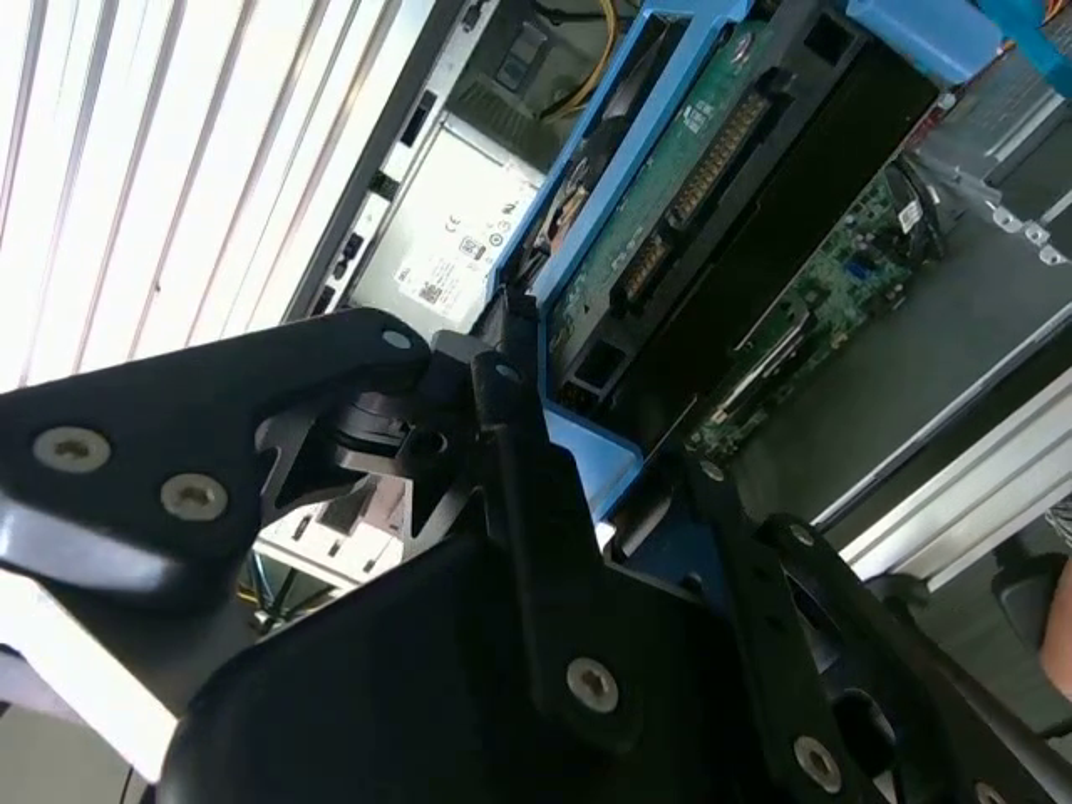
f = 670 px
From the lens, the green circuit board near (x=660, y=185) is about 5.0 in away.
